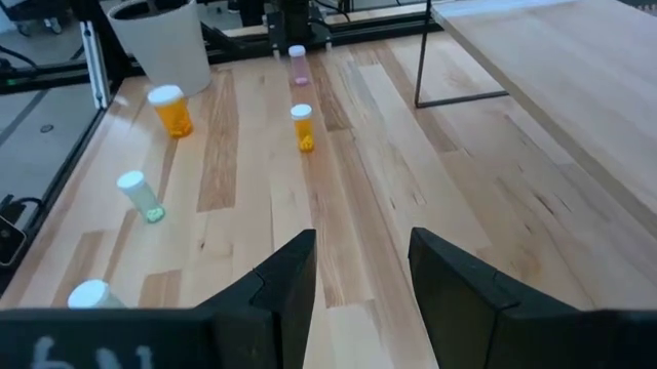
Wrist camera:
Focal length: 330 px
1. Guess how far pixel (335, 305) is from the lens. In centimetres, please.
30.1 cm, roughly.
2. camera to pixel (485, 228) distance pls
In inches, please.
Somewhere near 13.7 in.
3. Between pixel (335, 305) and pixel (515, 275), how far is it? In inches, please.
I'd say 6.7 in.
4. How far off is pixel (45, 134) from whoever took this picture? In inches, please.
Around 21.0 in.
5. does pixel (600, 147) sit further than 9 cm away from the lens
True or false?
true
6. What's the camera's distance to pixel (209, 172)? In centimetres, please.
Roughly 44.1 cm from the viewpoint.
